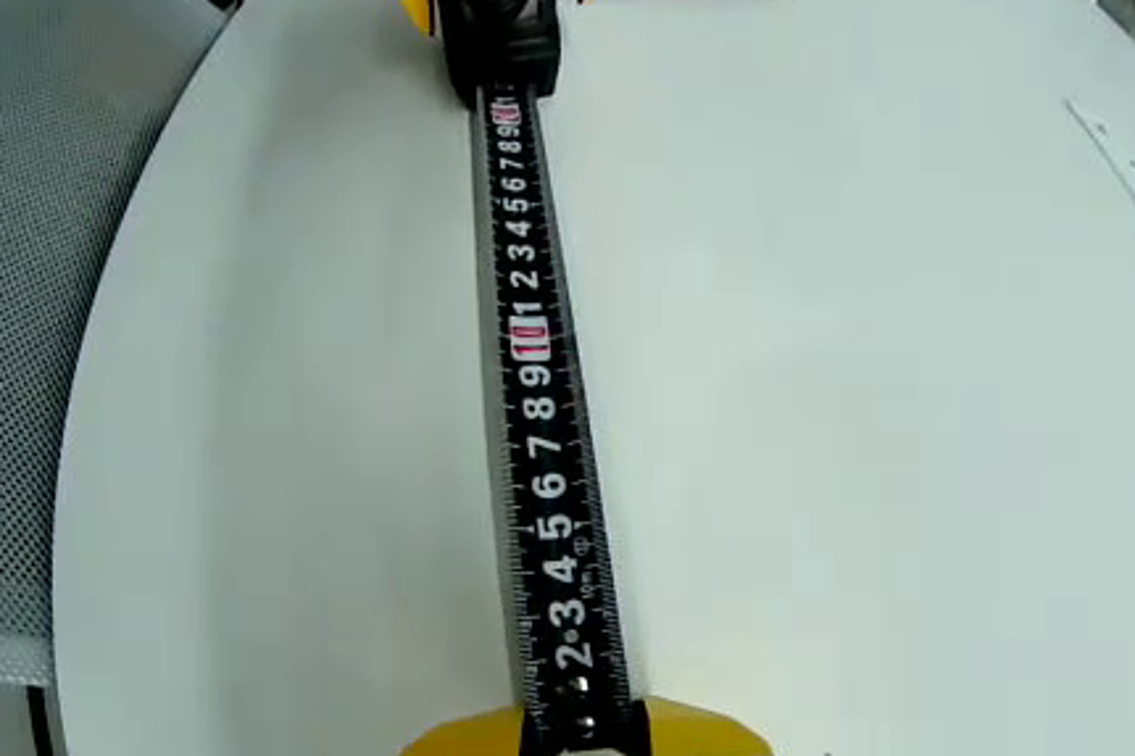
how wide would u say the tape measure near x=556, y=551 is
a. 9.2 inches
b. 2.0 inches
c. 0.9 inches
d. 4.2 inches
c. 0.9 inches
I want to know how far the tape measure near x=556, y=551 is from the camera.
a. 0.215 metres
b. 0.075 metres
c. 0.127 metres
c. 0.127 metres
